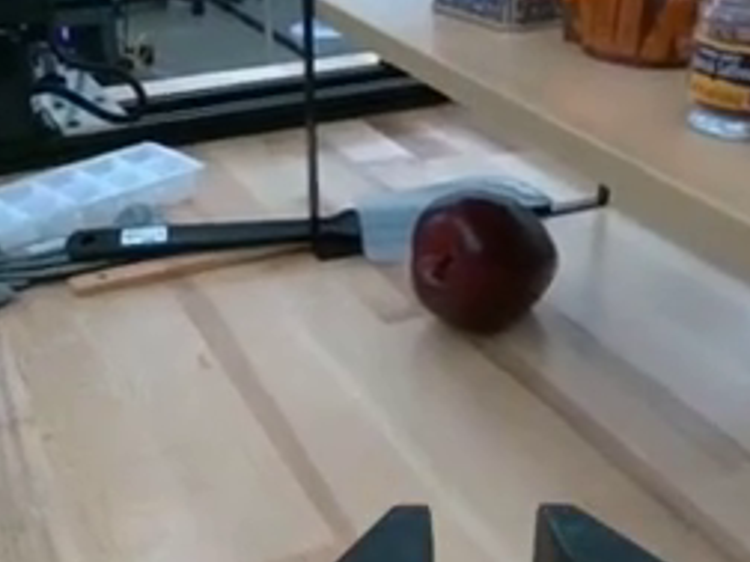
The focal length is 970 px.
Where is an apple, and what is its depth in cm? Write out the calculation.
Location: (480, 239)
Opposite edges: (412, 264), (555, 264)
Apparent size = 555 − 412 = 143 px
Real size ≈ 6.9 cm
Distance from the camera = focal length × real size / apparent size = 970 × 6.9 / 143 = 46.8 cm
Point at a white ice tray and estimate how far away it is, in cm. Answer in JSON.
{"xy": [69, 200], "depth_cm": 57.8}
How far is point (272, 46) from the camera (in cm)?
368.9
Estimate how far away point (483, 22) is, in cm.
42.1
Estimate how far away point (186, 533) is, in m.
0.363
